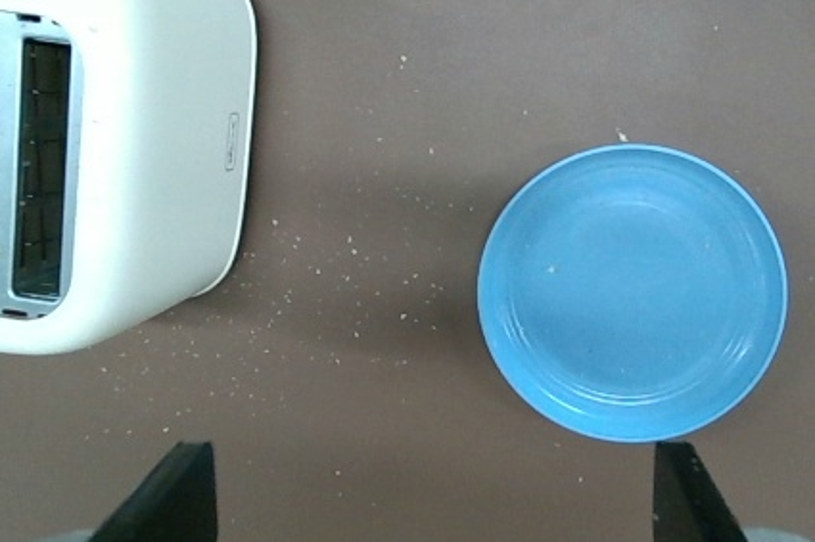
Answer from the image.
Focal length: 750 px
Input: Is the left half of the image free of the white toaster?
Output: no
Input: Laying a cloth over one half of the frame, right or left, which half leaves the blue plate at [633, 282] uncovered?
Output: left
